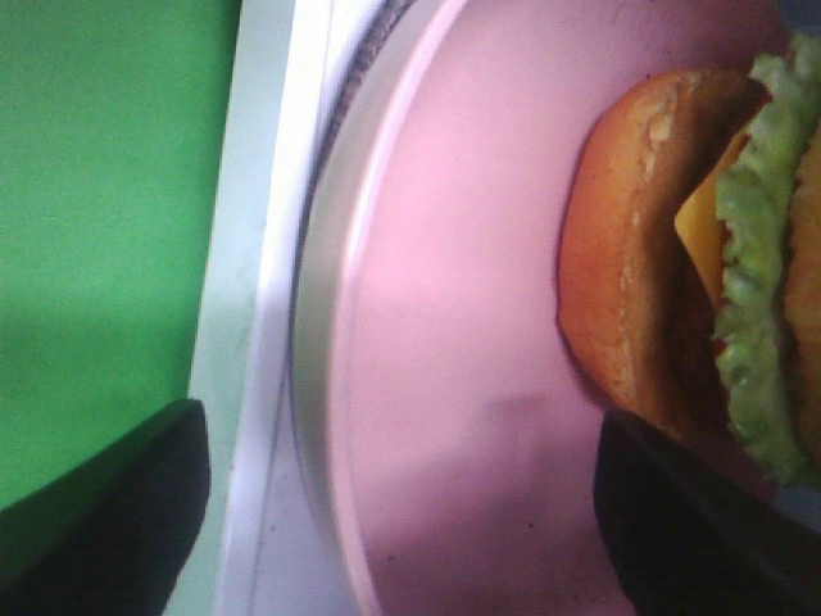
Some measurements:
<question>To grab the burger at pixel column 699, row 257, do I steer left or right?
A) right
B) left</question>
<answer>A</answer>
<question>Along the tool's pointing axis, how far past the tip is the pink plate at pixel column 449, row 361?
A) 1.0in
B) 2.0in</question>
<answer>A</answer>
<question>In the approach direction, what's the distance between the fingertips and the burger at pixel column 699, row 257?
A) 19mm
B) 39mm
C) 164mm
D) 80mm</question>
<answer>A</answer>
